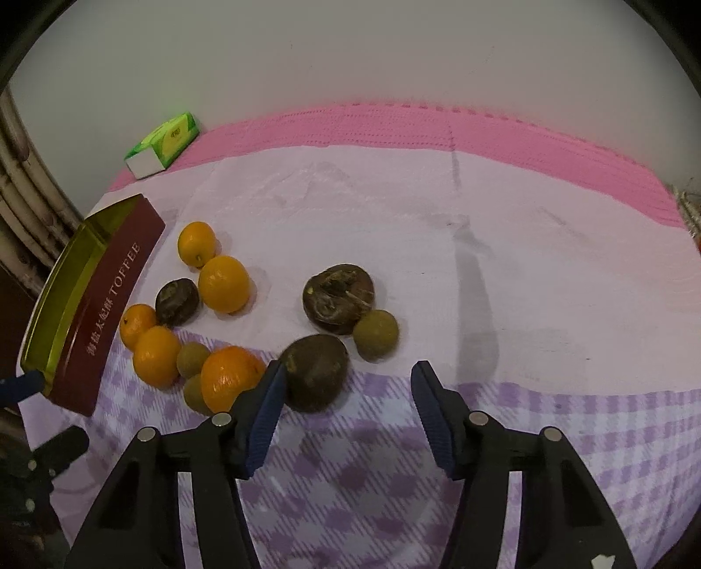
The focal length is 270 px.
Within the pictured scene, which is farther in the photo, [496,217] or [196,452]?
[496,217]

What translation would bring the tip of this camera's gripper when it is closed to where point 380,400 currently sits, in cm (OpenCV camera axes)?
(1.6, 1.8, 0.7)

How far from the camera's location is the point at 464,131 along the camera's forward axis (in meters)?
0.274

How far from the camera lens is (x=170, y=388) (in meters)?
0.152

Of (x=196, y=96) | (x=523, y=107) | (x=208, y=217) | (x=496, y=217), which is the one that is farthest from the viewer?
(x=196, y=96)

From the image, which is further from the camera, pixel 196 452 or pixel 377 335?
pixel 377 335

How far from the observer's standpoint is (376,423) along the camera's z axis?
0.427 feet

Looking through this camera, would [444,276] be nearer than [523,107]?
Yes

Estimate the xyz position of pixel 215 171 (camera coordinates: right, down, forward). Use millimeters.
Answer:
(-174, -166, 296)

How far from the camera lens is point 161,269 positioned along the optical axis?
213 millimetres

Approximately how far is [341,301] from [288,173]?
18.4cm

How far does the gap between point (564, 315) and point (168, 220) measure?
1.293 feet

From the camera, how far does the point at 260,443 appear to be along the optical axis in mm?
79

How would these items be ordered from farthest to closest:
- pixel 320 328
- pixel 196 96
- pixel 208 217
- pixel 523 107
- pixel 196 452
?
1. pixel 196 96
2. pixel 523 107
3. pixel 208 217
4. pixel 320 328
5. pixel 196 452

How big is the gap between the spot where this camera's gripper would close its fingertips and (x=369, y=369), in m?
0.020

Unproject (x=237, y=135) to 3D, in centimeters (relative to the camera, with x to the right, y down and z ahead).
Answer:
(-18.2, -26.6, 35.6)

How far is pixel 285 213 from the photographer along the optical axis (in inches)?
8.80

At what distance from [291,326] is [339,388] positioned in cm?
5.8

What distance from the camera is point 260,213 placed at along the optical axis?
229 mm

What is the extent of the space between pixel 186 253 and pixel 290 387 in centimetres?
14.4

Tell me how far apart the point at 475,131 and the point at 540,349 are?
290 millimetres

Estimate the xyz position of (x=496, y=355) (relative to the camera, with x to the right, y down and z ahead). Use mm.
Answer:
(86, 33, 137)

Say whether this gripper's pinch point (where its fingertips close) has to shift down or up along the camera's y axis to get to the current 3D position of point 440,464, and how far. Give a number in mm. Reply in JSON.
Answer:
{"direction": "down", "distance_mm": 18}

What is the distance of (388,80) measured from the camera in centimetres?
30.2

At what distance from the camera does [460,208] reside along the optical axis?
20.1cm

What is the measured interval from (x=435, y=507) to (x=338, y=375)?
0.289 feet

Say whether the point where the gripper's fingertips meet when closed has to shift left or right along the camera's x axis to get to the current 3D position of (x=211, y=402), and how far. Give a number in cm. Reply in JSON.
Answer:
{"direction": "left", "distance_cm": 7.0}
